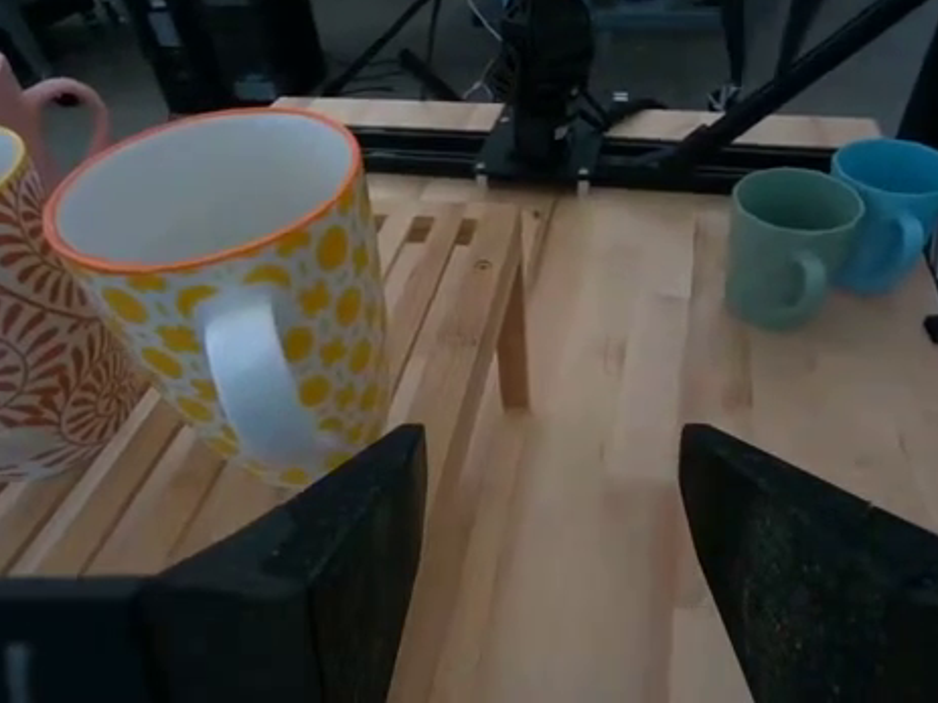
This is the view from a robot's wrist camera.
The blue mug near <906, 177>, compared to the yellow-dotted mug near <211, 227>, appears on the right side in the image.
In this photo, the way the yellow-dotted mug near <211, 227> must go, left or right, to reach the green mug near <797, 207> is right.
the yellow-dotted mug near <211, 227> is the destination; in depth from the camera, the blue mug near <906, 177> goes closer
the depth move for the yellow-dotted mug near <211, 227> to reach the green mug near <797, 207>, relative to the camera, is farther
